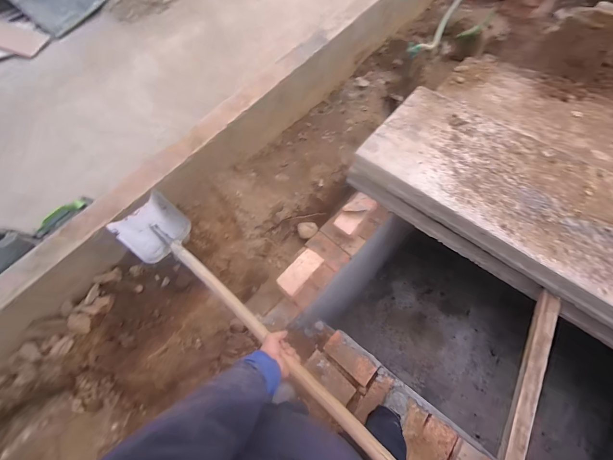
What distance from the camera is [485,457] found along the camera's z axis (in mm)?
983

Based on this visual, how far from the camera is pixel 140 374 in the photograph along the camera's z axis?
1.09 meters

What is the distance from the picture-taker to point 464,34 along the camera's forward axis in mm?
2057

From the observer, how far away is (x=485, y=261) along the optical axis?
4.340 ft

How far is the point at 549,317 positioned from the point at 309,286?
98.9 cm

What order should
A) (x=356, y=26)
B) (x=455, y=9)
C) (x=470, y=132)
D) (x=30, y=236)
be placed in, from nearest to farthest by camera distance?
(x=30, y=236), (x=470, y=132), (x=356, y=26), (x=455, y=9)

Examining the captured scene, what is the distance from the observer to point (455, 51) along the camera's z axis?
7.080 ft

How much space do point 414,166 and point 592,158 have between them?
3.022ft

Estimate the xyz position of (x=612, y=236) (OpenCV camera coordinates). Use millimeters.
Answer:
(1213, 26, 1110)

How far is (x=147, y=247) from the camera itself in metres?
1.05

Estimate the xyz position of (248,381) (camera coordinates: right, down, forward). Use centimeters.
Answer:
(-9.1, 23.6, 43.5)

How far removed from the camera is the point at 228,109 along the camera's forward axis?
1.40 meters

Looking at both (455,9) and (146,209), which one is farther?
(455,9)

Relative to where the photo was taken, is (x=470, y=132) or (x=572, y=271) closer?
(x=572, y=271)

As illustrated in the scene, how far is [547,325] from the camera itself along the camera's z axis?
3.636ft

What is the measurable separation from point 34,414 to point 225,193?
1.24m

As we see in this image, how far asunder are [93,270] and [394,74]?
6.688ft

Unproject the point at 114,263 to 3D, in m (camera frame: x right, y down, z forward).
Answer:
(-0.887, 0.157, 1.295)

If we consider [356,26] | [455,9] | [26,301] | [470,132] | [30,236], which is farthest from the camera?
[455,9]

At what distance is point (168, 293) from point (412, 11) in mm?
2426

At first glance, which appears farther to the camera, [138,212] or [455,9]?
[455,9]

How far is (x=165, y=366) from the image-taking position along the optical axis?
1.12m

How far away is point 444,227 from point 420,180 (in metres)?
0.30
